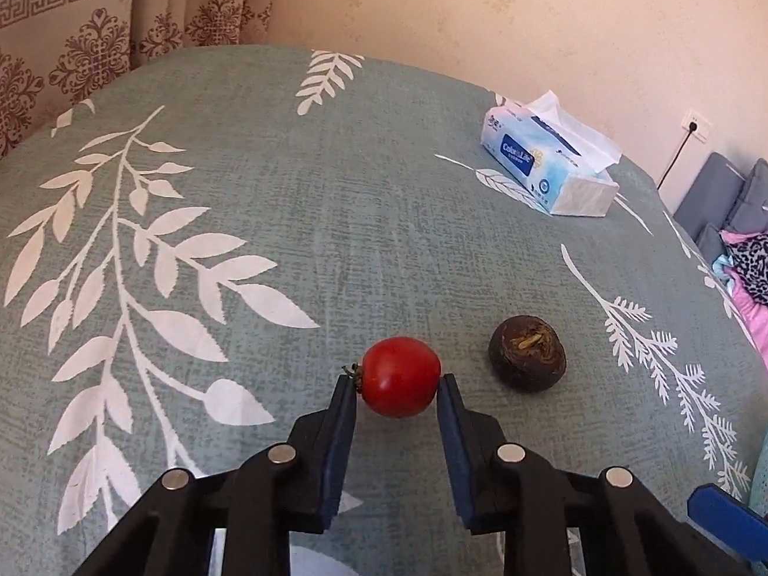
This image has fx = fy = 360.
1. Which side of the red tomato near (400, 375), right or left in the camera view, faces away from the dark brown round fruit near (527, 353)?
left
2. Shove the red tomato near (400, 375) away from the dark brown round fruit near (527, 353): does it go right or left in this picture?
left
3. Would you be wrong to say the tissue box near (549, 171) is in neither the centre nor the right of the picture?
yes
